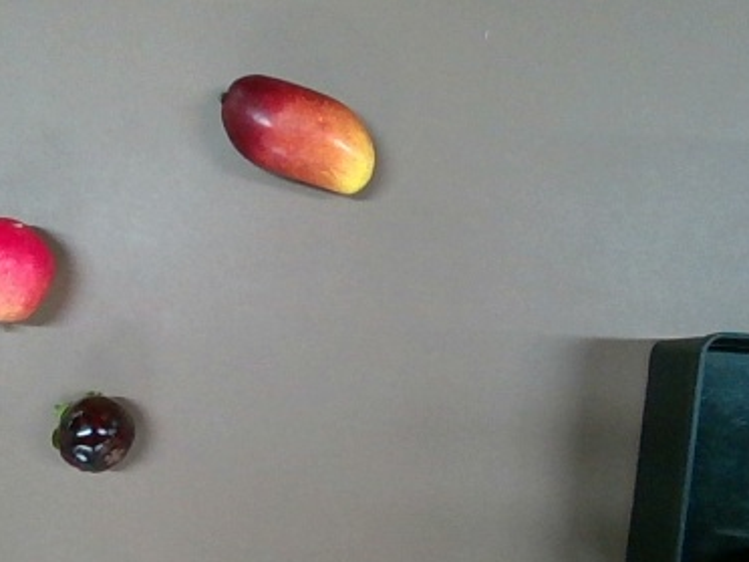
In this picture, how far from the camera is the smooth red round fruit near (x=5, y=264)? approx. 572 millimeters
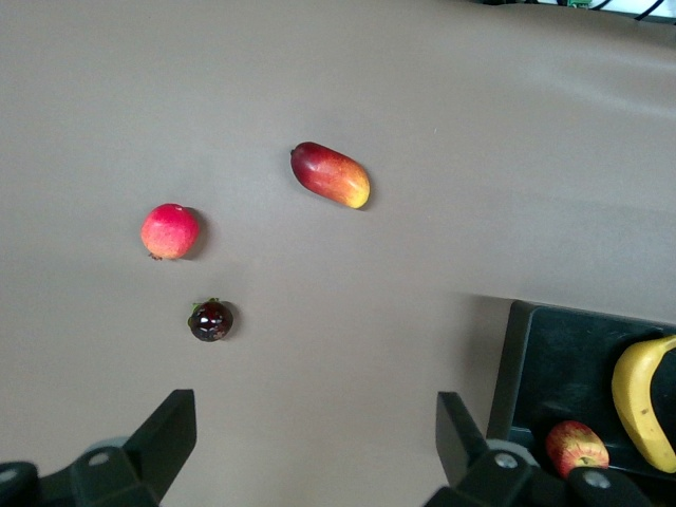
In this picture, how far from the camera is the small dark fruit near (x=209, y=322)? approx. 587 millimeters
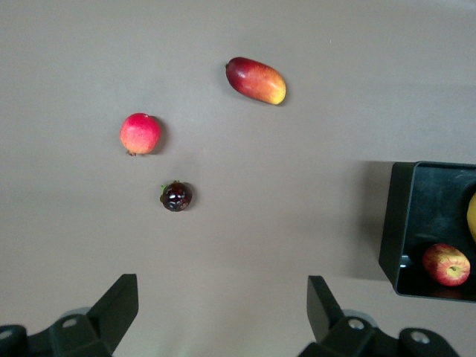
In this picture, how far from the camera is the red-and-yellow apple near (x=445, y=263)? approx. 522 millimeters
